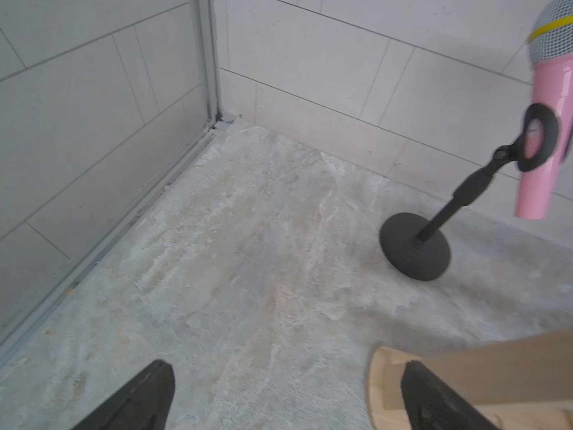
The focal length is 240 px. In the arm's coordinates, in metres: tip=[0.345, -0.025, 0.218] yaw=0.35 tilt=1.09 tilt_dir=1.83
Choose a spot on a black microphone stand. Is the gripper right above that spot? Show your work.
Black microphone stand: at (415, 245)
Spot straight below the gripper: (255, 397)
Offset right in the picture: about 0.234 m
Offset up in the picture: about 0.185 m
Picture right, in the arm's axes = (cos(yaw), sin(yaw)) = (cos(0.35), sin(0.35)) = (0.939, 0.343)
Picture up, in the arm's axes = (-sin(yaw), cos(yaw)) = (-0.343, 0.939)
Move = offset right * picture right + offset up * picture up = 0.234 * (0.939, 0.343) + 0.185 * (-0.343, 0.939) = (0.156, 0.254) m
New position = tip + move = (0.345, -0.025) + (0.156, 0.254) = (0.501, 0.229) m
Length of the move = sqrt(0.156^2 + 0.254^2) = 0.298 m
Lined up (within 0.02 m)? 0.298 >= 0.02, so no
